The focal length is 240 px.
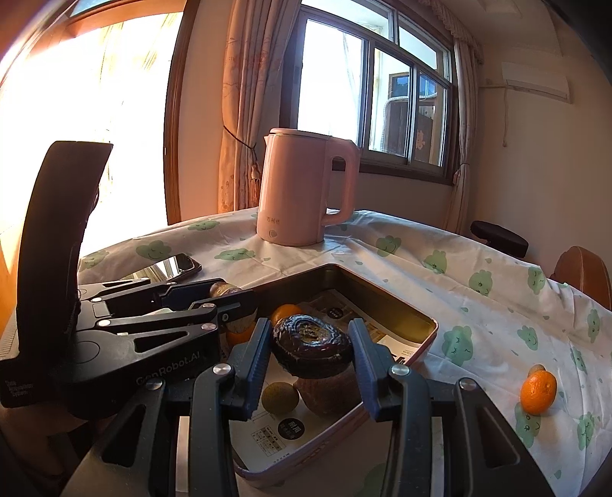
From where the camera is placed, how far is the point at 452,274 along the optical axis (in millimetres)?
352

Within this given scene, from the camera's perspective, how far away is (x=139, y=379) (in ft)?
0.201

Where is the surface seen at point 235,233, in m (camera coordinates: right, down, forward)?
(-0.149, -0.062, 0.458)

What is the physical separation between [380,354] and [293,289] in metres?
0.180

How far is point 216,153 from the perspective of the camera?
35.48 inches

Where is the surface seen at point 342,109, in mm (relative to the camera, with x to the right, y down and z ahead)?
(213, -965, 1229)

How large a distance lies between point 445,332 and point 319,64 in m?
1.473

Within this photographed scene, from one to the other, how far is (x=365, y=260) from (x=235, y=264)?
214 millimetres

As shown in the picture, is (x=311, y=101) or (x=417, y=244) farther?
(x=311, y=101)

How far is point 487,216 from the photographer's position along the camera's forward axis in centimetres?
190.7

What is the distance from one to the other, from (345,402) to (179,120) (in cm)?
112.1

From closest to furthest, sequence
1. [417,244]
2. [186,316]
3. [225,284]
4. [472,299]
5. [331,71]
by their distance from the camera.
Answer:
[186,316] → [225,284] → [472,299] → [417,244] → [331,71]

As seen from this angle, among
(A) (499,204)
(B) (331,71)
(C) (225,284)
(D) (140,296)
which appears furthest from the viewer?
(A) (499,204)

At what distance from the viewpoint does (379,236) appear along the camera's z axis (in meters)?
0.433

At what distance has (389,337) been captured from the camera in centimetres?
23.1

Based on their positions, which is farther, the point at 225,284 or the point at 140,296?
the point at 225,284

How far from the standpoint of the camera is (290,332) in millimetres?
112

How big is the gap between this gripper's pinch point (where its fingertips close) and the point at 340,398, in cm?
5.2

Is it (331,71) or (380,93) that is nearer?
(331,71)

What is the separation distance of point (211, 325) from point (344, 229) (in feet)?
1.364

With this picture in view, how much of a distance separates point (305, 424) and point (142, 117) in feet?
3.896

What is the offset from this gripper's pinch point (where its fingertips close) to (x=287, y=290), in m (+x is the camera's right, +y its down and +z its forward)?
(-0.024, -0.007, 0.125)

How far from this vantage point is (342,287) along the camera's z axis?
0.934ft

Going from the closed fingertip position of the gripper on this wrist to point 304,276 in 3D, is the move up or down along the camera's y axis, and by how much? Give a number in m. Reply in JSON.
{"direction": "up", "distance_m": 0.021}

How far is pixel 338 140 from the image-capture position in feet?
1.215

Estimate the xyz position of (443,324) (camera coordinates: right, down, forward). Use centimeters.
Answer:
(16.8, 7.6, 25.2)

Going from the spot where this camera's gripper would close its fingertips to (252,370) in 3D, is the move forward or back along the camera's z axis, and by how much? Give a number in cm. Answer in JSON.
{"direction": "back", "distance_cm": 4.9}
